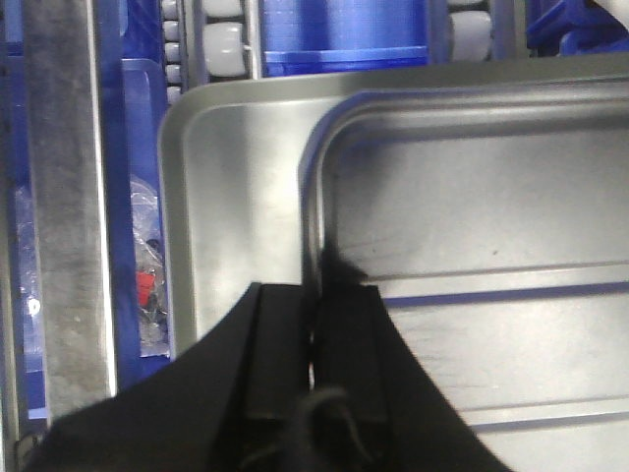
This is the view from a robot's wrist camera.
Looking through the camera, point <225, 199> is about 281 millimeters away.
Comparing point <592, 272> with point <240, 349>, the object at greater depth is point <592, 272>.
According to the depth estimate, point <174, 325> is 244 millimeters from the camera.
